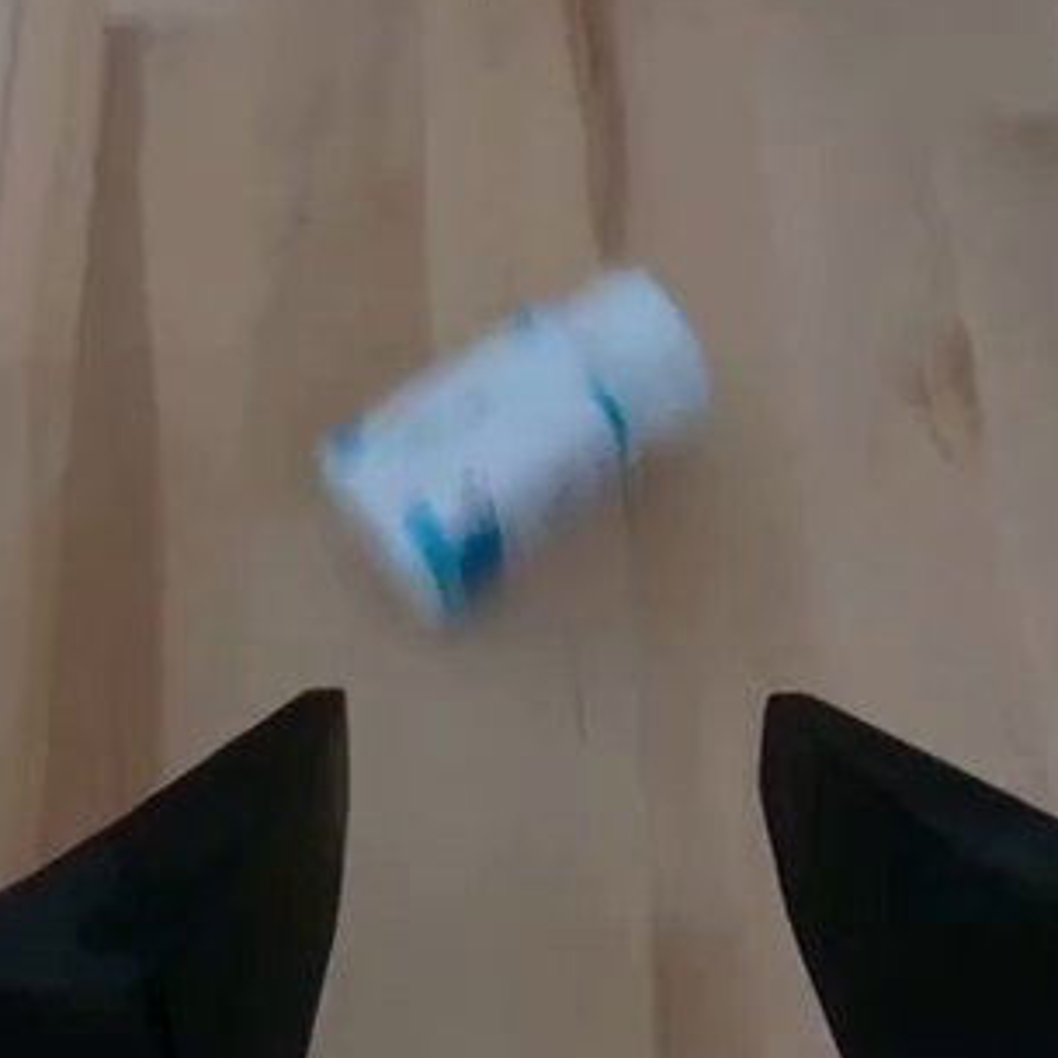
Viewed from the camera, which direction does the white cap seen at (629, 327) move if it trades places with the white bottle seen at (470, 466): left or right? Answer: Left.
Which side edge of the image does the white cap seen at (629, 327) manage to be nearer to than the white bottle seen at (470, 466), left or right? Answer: Right.
